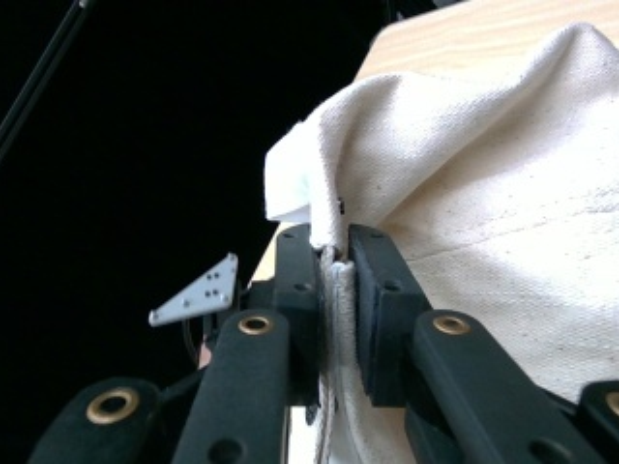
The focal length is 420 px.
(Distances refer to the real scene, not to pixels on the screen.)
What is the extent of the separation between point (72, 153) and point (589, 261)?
1096 mm

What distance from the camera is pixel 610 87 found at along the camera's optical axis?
0.444ft

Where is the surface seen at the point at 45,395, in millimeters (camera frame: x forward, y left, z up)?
(1045, 678, -420)

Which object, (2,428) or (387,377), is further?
(2,428)

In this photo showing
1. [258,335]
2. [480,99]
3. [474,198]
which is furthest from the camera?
[474,198]

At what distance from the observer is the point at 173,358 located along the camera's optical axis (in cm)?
121.7

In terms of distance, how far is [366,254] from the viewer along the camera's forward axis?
0.090 metres

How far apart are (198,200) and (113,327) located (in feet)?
1.360

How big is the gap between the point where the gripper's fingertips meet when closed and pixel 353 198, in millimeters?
25

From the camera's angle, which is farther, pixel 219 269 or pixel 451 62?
pixel 451 62

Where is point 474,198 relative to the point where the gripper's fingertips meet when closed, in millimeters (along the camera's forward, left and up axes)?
(37, -53, 18)

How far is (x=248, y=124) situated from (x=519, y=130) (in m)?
1.145

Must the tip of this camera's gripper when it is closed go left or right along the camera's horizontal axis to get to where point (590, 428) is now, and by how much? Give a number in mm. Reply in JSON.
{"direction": "right", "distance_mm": 34}

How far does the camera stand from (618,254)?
0.121 meters

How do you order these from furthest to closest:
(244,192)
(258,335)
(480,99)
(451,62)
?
(244,192) → (451,62) → (480,99) → (258,335)

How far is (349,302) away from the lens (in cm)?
9.1

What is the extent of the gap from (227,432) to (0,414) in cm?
127.6

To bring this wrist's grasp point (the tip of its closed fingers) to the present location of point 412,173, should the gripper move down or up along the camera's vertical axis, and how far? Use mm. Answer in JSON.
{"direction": "up", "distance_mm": 24}

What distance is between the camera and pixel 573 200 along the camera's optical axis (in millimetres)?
135

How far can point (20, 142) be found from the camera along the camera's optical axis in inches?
36.34

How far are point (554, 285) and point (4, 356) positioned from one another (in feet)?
3.956

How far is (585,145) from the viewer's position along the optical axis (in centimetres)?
13.8

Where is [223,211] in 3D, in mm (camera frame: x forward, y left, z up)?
(1223, 253, 59)

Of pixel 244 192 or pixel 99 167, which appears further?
pixel 244 192

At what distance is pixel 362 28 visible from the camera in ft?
4.570

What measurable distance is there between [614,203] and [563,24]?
0.427 metres

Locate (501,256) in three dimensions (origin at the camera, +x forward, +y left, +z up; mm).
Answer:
(145, -65, -8)
